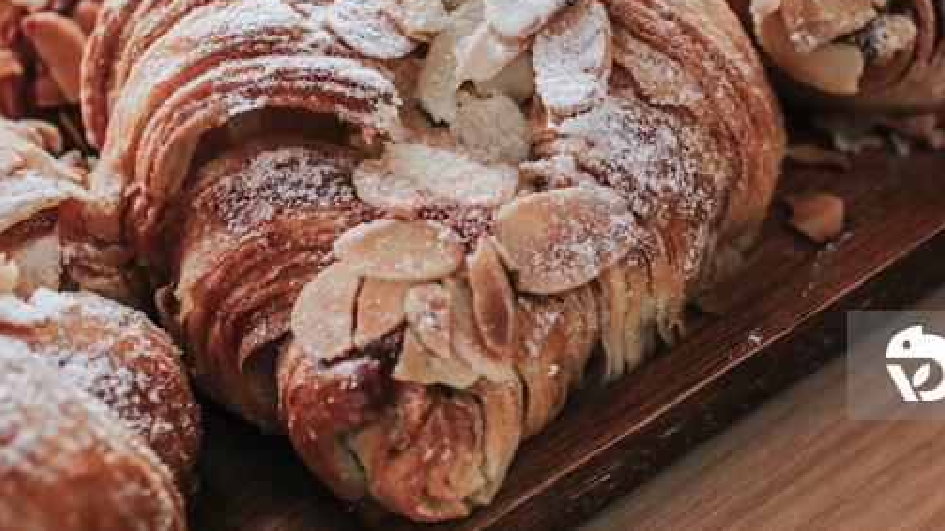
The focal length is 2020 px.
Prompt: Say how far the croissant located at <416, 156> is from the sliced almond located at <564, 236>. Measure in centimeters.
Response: 2.5 centimeters

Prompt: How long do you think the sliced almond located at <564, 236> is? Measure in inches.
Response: 0.7 inches

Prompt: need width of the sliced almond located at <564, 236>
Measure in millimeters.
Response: 13 millimeters

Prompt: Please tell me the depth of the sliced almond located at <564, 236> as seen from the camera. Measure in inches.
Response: 10.8 inches

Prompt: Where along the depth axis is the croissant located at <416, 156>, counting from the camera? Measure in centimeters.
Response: 28.2 centimeters

